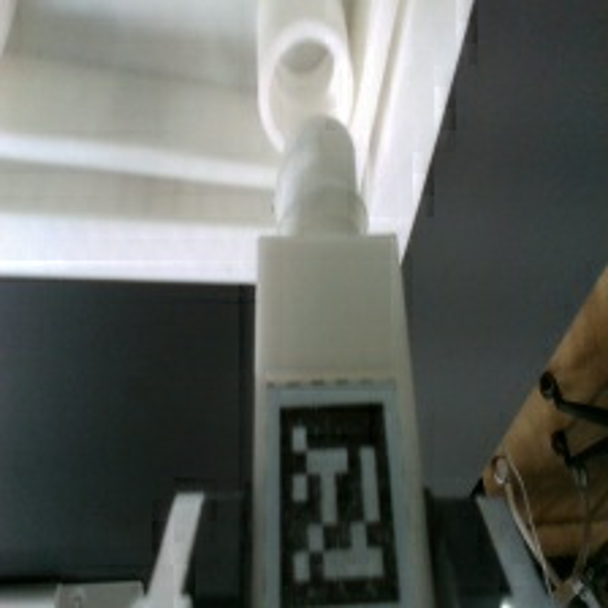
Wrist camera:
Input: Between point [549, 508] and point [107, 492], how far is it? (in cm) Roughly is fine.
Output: 240
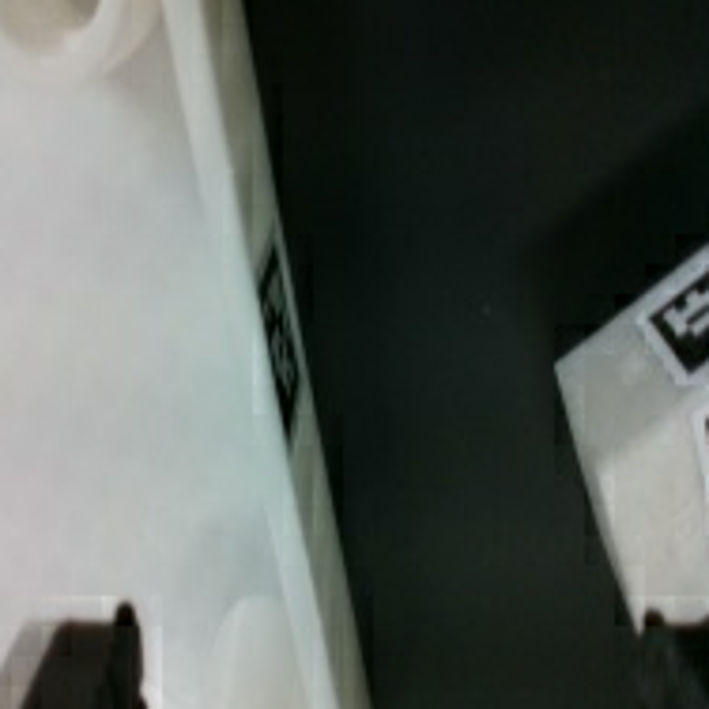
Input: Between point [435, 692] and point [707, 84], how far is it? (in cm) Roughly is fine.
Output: 11
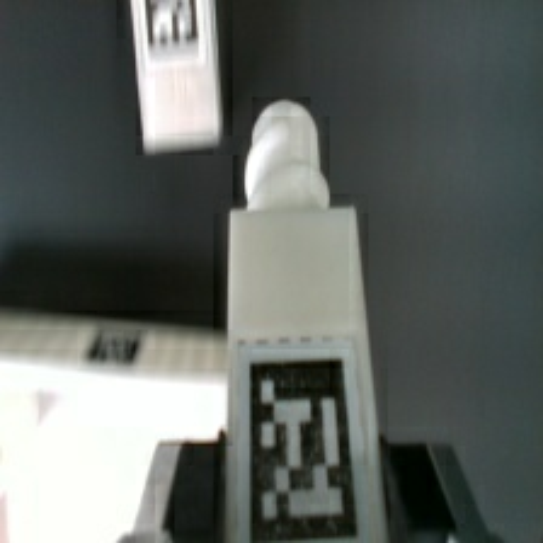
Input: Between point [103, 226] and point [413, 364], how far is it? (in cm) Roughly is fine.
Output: 17
